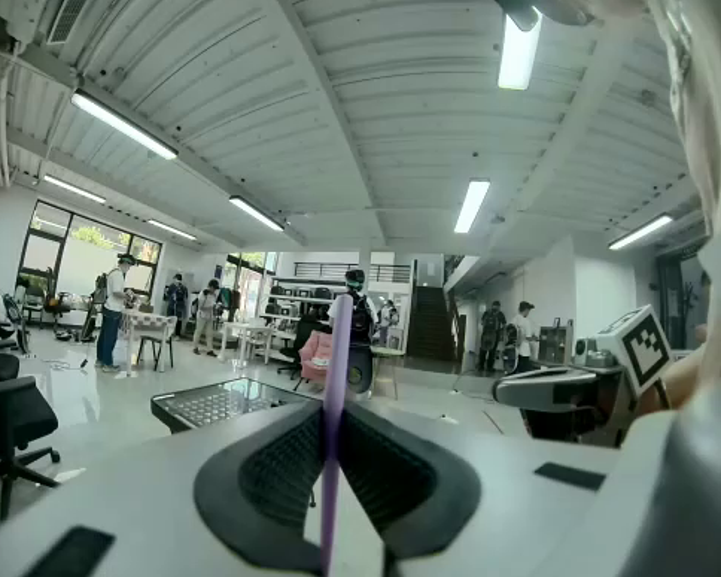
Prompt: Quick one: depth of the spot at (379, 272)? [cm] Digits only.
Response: 491.7

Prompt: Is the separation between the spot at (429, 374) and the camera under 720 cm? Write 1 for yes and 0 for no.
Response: 1

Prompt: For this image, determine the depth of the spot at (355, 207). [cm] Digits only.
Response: 336.1

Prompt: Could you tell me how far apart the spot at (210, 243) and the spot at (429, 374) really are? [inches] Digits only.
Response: 227.5

